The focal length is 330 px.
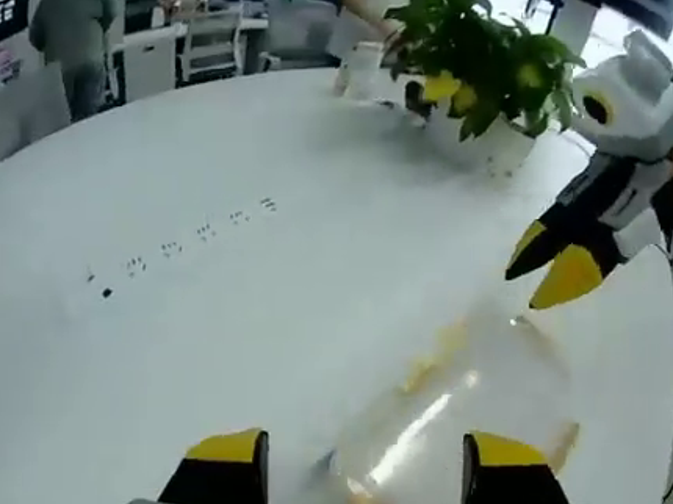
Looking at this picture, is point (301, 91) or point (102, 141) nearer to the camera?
point (102, 141)

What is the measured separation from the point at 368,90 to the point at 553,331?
2.219 ft

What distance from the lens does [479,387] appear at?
0.250 m

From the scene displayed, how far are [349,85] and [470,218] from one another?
471mm

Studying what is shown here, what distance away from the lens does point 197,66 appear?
7.452 ft

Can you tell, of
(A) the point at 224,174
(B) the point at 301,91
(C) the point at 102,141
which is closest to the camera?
(A) the point at 224,174

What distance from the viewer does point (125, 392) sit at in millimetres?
203

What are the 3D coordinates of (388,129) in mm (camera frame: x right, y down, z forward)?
(105, -260, 658)

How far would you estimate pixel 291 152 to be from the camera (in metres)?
0.510

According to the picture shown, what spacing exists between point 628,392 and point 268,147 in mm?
619

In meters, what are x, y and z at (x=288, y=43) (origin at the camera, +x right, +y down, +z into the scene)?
(-0.386, -1.547, 2.082)

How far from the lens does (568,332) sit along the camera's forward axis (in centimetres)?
31.0

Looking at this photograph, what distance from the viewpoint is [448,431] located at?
8.62 inches

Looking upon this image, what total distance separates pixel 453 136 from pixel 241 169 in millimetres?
363

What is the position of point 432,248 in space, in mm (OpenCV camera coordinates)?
(114, -5, 382)

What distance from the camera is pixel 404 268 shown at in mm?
349

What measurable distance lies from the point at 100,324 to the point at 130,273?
0.066 metres

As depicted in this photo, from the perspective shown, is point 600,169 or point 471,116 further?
point 471,116

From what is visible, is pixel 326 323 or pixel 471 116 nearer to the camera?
pixel 326 323

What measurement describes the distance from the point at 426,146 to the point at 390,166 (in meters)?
0.154

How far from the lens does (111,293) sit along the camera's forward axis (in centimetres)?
26.8

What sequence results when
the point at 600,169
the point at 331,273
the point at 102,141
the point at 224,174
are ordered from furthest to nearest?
1. the point at 102,141
2. the point at 224,174
3. the point at 331,273
4. the point at 600,169

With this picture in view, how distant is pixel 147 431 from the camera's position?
18.6 cm
